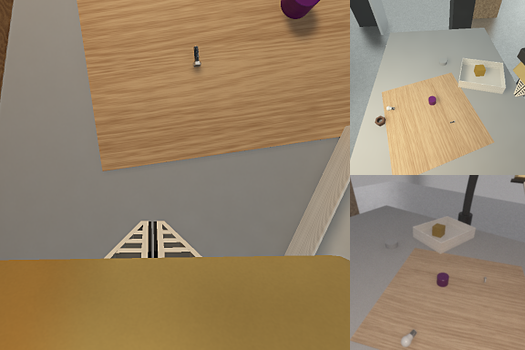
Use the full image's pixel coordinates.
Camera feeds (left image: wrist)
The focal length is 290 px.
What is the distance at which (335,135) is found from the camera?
0.39 metres

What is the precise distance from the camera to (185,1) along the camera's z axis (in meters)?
0.37

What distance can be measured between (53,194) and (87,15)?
9.19 inches

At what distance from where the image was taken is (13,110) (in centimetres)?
35.3

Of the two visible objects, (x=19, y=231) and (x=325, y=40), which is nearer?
(x=19, y=231)

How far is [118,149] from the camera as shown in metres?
0.36

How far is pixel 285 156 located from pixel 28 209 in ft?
1.12

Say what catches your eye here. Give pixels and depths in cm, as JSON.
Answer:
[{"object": "bolt", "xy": [196, 58], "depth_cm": 36.2}]

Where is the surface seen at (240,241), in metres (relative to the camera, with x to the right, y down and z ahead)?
(0.085, 0.088, 0.382)

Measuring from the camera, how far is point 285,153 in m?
0.38

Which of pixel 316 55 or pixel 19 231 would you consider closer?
pixel 19 231

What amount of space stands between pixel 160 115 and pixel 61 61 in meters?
0.14

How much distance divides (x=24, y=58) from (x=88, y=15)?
0.10 meters

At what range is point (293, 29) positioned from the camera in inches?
14.91

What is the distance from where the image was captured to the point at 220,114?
37.4 cm

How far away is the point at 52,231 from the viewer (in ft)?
1.18

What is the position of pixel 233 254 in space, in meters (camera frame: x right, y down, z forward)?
(0.076, 0.103, 0.381)
